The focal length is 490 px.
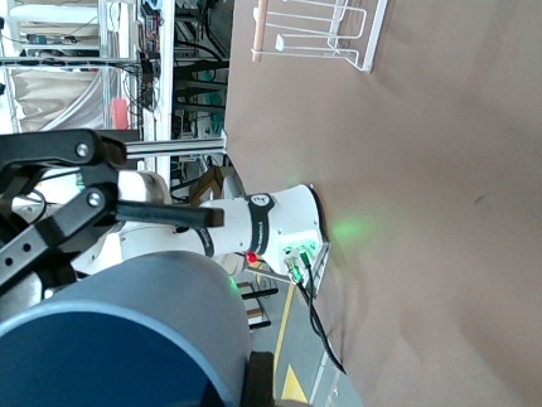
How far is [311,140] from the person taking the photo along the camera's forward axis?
105.8 cm

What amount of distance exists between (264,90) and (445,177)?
0.741m

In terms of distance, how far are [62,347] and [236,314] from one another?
0.064 meters

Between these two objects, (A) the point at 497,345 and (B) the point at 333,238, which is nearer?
(A) the point at 497,345

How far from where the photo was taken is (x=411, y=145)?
0.728m

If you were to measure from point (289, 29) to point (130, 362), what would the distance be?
99.0 cm

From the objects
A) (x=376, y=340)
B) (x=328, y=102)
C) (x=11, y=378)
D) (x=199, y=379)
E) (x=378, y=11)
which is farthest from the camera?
(x=328, y=102)

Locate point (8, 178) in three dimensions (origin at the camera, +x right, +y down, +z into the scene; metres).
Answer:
(-0.132, -0.013, 0.246)

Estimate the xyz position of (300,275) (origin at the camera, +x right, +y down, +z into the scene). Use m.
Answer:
(0.066, 0.158, 1.077)

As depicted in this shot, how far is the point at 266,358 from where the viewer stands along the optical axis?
154mm

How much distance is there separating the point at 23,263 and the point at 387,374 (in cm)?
75.3

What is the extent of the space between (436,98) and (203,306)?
601 mm

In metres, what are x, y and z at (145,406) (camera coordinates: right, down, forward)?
(-0.049, 0.080, 0.193)

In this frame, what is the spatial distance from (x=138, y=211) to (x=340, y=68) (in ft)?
2.450

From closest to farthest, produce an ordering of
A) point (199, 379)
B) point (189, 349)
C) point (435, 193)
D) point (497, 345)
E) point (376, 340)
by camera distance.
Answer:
1. point (189, 349)
2. point (199, 379)
3. point (497, 345)
4. point (435, 193)
5. point (376, 340)

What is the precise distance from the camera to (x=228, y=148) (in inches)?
66.31

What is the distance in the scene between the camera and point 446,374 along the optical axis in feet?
2.289

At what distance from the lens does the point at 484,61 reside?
581 millimetres

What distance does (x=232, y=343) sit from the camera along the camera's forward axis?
14.8 centimetres

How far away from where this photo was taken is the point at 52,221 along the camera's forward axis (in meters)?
0.229

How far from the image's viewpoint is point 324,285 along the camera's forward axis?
1059 mm

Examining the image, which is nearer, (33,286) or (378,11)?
(33,286)
